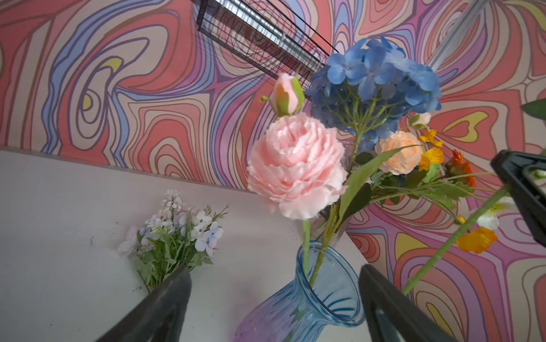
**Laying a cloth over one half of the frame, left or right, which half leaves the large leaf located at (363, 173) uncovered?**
left

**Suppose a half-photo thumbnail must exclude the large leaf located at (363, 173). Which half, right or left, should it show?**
left

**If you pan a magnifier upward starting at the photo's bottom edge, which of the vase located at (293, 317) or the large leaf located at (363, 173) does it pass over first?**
the vase

